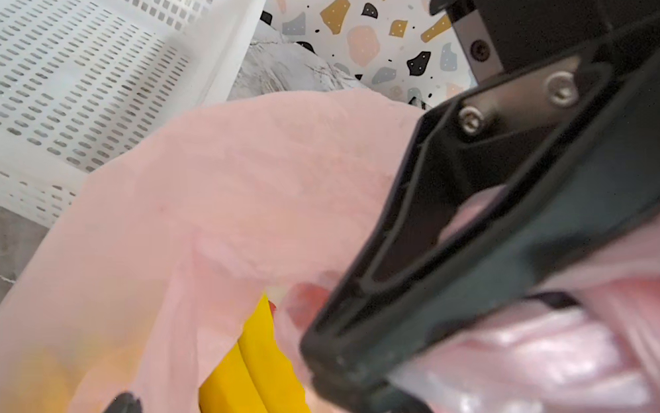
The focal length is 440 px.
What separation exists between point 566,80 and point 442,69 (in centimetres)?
68.0

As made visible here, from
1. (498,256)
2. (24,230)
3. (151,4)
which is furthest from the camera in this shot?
(151,4)

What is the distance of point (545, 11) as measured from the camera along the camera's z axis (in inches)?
4.21

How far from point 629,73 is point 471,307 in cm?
4.3

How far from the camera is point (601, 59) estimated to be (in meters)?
0.087

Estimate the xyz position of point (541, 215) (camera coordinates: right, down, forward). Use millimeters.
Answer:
(30, 1, 70)

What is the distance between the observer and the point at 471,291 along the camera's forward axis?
6.8cm

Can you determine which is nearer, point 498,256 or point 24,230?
point 498,256

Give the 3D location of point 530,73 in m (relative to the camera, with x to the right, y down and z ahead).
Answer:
(0.041, -0.027, 0.098)

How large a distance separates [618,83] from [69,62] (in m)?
0.423

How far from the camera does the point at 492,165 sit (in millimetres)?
107

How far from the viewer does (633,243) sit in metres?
0.074

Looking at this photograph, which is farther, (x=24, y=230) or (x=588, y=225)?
(x=24, y=230)

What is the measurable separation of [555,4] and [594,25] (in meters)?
0.012

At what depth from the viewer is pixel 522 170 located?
0.251 ft

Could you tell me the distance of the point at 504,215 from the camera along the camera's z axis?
0.076 m

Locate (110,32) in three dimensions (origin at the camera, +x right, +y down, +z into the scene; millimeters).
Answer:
(-230, -170, 423)

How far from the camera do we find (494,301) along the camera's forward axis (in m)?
0.070

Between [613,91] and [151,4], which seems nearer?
[613,91]

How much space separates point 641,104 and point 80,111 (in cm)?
38.6

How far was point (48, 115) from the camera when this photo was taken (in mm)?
331

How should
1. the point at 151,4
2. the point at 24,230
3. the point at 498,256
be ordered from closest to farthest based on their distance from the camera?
the point at 498,256, the point at 24,230, the point at 151,4
